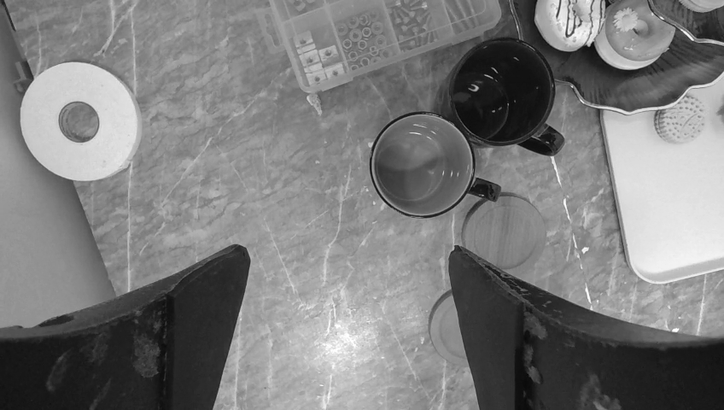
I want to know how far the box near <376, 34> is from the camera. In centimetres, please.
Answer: 34.8 centimetres
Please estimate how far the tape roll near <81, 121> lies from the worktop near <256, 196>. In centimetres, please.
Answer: 20.0 centimetres
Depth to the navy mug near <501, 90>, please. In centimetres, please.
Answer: 37.7 centimetres
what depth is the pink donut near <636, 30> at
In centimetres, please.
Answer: 35.1 centimetres
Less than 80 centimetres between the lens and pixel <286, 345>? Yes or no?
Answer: yes
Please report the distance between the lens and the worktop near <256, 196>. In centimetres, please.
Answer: 39.8 centimetres
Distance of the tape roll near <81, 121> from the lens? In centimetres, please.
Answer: 38.6 centimetres
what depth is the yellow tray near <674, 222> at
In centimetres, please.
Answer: 40.0 centimetres
